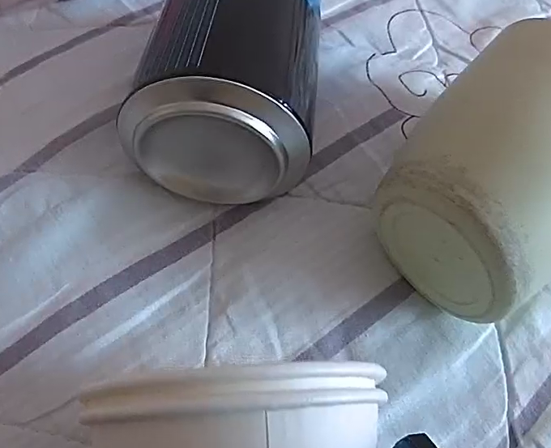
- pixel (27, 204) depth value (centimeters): 17.2
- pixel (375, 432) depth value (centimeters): 9.9
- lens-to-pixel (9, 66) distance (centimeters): 21.2
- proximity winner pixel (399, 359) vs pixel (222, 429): pixel (222, 429)
